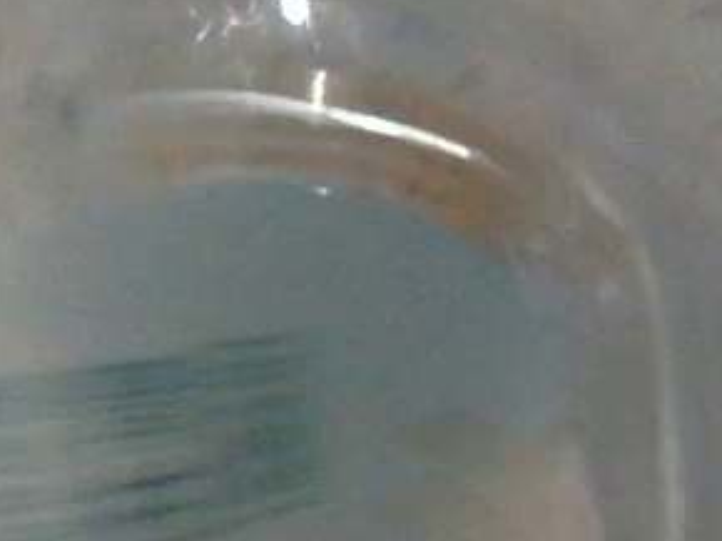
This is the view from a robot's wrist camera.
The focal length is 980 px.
i need the depth for the surface at (364, 268)
Answer:
In this image, the depth of the surface at (364, 268) is roughly 10.3 centimeters.
How far is the surface at (372, 51) from where the picture was taken?
Answer:
The surface at (372, 51) sits 10.0 centimeters from the camera.
Depth estimate for the surface at (220, 275), please.
Answer:
The surface at (220, 275) sits 10.2 centimeters from the camera.
